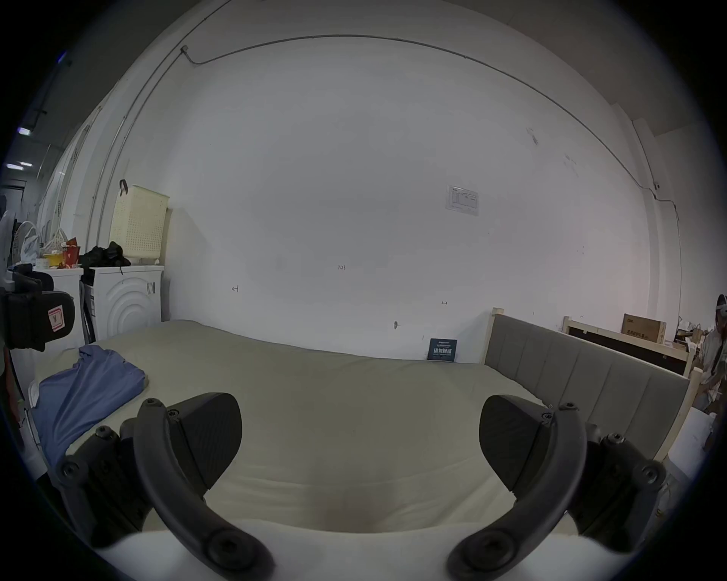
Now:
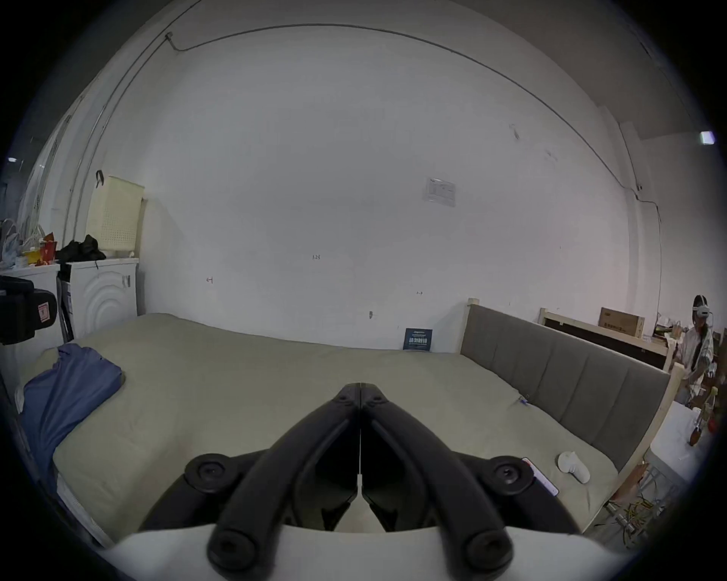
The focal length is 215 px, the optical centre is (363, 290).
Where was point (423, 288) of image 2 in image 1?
[448, 297]
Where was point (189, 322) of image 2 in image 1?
[212, 329]
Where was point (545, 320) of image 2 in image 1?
[569, 329]
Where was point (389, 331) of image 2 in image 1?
[414, 341]
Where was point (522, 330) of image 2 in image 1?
[547, 339]
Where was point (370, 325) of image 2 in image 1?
[394, 335]
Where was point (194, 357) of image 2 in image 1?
[218, 364]
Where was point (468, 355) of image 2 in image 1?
[493, 365]
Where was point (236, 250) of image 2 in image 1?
[261, 260]
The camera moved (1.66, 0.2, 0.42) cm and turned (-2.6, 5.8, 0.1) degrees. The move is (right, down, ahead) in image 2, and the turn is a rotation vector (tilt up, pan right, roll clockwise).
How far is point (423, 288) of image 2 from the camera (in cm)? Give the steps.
In image 1: (448, 297)
Lens distortion: small
Corrected for the turn = (448, 297) rotated by (2.6, -5.8, -0.1) degrees = (424, 287)
Parallax in x = 424 - 423 = 1 px, too small to triangulate
Depth: about 121.4 cm
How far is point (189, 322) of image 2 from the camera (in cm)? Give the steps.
In image 1: (212, 329)
Lens distortion: too large to triangulate
Depth: about 100.9 cm
